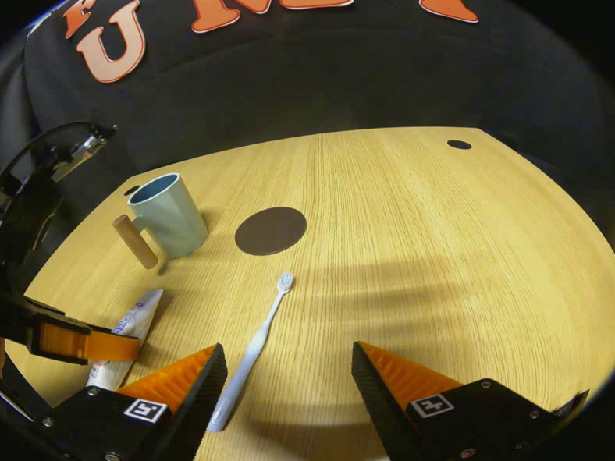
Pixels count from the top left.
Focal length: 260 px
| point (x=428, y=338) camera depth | 155 millimeters |
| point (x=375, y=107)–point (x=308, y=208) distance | 371 millimeters |
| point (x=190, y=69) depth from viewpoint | 411 millimeters |
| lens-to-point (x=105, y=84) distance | 394 millimeters |
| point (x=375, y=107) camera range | 490 millimeters |
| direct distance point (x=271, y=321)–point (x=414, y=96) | 570 millimeters |
